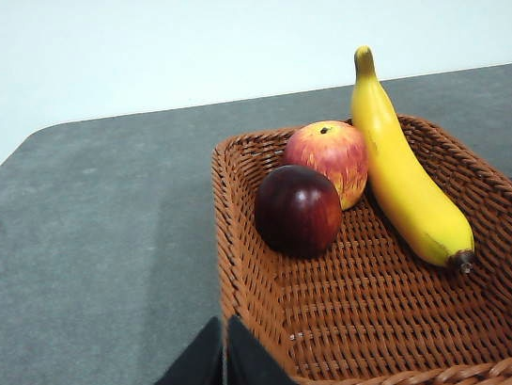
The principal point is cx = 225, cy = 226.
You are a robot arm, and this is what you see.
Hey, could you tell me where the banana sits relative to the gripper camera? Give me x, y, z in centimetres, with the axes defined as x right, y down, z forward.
[13.4, -0.6, 28.7]
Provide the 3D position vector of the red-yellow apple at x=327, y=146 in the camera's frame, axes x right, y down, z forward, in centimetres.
[7.9, -6.2, 33.1]
